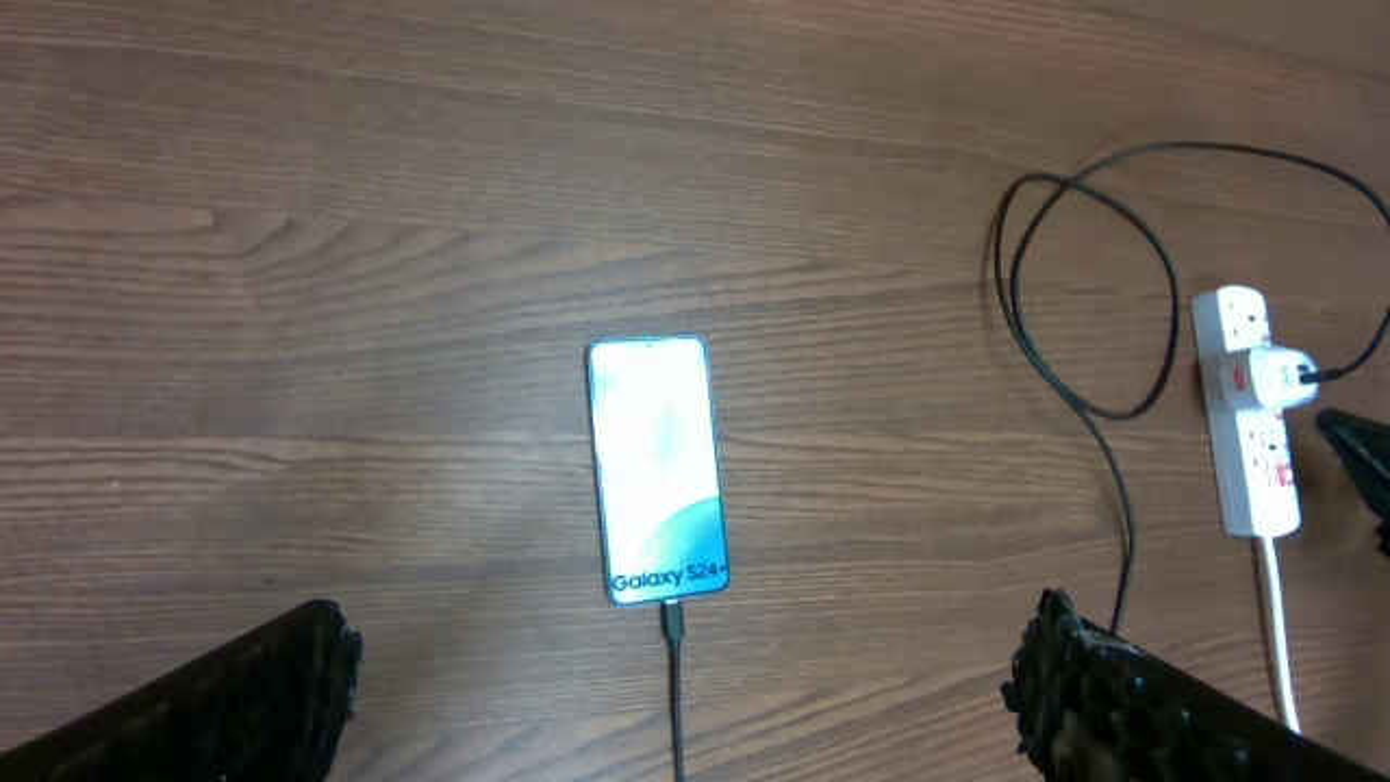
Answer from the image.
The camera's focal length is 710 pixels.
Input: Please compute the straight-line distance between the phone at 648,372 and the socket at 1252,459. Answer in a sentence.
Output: From the phone at 648,372 to the socket at 1252,459 it is 0.502 m.
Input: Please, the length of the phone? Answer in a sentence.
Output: A ruler laid along the phone would read about 0.157 m.
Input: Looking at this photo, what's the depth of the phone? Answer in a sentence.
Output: The estimated depth of the phone from the camera is 0.433 m.
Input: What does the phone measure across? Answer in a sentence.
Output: The true width of the phone is 0.073 m.
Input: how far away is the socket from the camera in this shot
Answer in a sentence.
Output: The socket appears at a camera distance of 0.566 m.
